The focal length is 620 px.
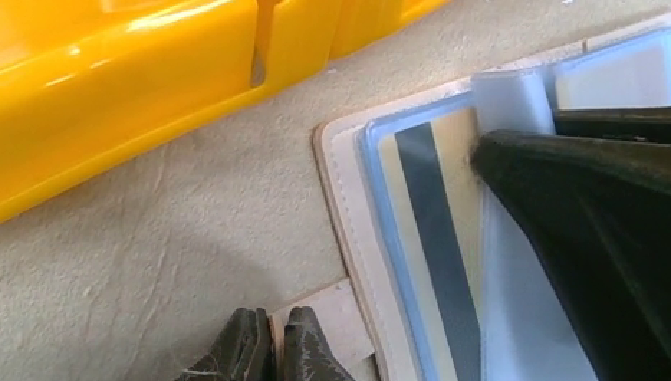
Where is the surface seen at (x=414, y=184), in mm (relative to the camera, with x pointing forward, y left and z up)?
(176, -22, 1)

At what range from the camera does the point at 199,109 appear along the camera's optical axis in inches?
4.30

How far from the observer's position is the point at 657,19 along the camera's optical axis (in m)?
0.228

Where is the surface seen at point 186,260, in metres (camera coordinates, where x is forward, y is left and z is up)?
(0.143, 0.035, -0.017)

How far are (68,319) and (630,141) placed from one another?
0.130m

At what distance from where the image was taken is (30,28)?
4.81 inches

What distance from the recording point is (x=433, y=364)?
0.182 m

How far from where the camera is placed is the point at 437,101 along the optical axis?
7.02 inches

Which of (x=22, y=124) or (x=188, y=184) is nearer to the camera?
(x=22, y=124)

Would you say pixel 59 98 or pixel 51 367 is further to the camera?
pixel 51 367

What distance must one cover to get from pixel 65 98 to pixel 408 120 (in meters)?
0.103

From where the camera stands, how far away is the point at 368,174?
168 millimetres

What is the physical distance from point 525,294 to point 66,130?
144mm

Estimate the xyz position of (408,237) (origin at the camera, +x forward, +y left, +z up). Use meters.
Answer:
(0.176, -0.020, -0.014)

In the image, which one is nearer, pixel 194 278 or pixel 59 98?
pixel 59 98

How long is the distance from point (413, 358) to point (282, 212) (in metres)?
0.061

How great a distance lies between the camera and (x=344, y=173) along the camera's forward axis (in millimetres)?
163

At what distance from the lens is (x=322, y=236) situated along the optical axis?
0.162m

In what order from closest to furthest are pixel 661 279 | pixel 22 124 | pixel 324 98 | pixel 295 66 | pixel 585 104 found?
1. pixel 22 124
2. pixel 295 66
3. pixel 661 279
4. pixel 324 98
5. pixel 585 104

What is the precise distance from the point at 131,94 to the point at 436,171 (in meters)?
0.103

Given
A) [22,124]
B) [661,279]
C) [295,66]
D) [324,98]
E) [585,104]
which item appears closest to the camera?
[22,124]

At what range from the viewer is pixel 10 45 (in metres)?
0.121

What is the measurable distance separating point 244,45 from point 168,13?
0.59 inches
